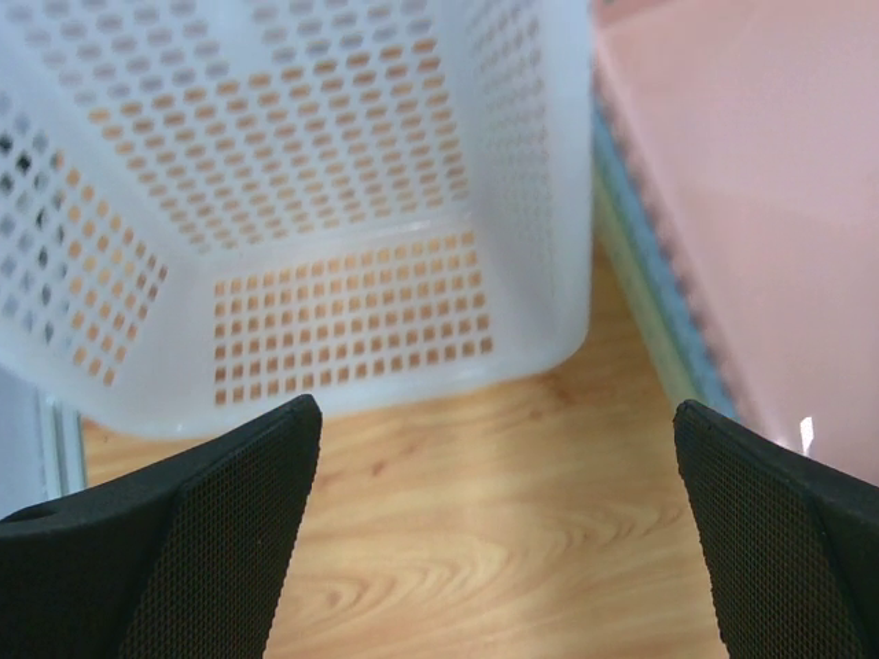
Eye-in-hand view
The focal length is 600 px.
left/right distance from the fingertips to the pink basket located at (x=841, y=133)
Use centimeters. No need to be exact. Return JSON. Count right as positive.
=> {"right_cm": 16}
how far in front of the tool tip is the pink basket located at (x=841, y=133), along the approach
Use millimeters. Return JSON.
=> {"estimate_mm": 180}
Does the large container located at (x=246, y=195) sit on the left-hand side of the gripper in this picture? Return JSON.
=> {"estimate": true}
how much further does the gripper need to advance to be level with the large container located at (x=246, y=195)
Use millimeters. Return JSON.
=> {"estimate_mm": 181}
